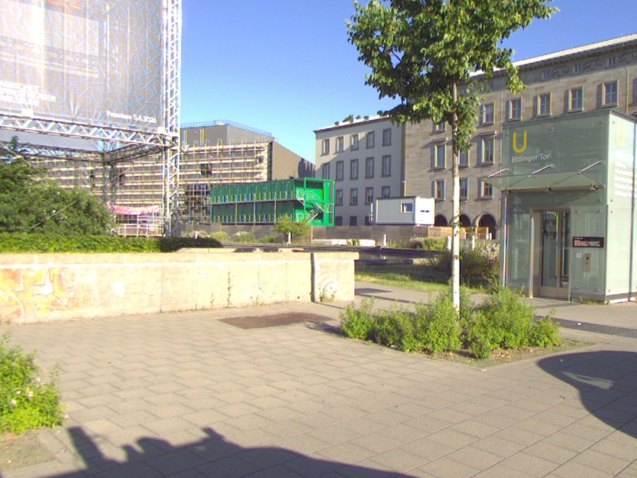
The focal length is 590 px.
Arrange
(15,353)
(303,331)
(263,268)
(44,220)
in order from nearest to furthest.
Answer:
(15,353) < (303,331) < (263,268) < (44,220)

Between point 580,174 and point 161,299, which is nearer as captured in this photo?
point 161,299

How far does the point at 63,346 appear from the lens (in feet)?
22.4

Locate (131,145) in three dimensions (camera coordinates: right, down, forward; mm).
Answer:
(-5809, -2785, 18896)

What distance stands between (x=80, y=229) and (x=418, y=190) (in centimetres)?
6404

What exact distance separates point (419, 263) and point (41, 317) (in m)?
15.9

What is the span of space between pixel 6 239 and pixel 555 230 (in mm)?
13048

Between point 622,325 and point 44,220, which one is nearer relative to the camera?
point 622,325

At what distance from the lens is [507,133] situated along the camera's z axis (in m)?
15.0

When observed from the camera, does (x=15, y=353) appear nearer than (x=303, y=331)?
Yes

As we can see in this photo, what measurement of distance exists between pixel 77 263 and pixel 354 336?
13.7 ft

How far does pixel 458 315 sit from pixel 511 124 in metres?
8.12

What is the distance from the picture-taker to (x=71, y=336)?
23.9ft

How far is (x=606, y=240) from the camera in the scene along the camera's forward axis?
42.4 feet

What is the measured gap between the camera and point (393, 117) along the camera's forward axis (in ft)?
28.2

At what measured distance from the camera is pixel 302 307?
1028cm

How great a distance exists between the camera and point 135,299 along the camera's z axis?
9.32m

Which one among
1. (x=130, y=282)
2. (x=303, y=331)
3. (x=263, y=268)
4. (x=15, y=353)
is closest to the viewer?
(x=15, y=353)

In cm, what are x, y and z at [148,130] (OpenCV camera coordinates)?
(-453, -281, 1625)

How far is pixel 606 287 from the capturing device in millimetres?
12988

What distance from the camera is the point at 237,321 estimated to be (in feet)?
28.7

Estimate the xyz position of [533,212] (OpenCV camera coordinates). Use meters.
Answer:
(5.32, -0.64, 14.39)

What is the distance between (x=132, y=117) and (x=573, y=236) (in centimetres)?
1154
